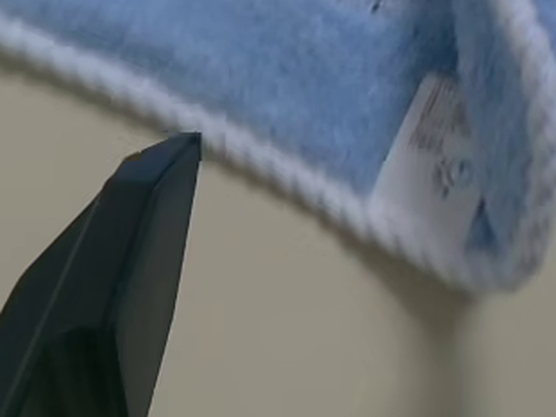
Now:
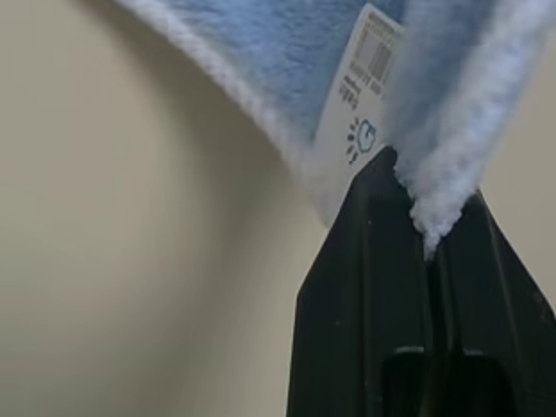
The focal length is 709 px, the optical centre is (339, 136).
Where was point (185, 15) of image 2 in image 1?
moved
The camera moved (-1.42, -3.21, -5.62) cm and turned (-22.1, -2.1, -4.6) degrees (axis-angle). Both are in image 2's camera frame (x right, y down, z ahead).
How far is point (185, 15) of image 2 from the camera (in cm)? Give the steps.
Same point in image 1: it moved, so can't triangulate
Estimated depth ≈ 20.3 cm
